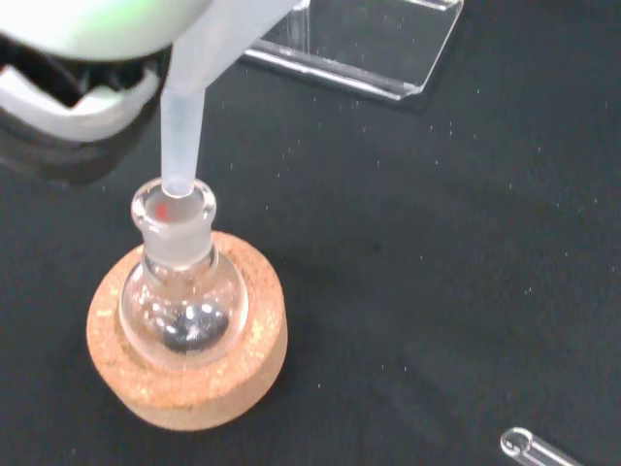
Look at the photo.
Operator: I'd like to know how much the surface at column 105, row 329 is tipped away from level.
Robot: Around 5°.
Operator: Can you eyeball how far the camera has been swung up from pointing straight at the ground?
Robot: Around 34°.
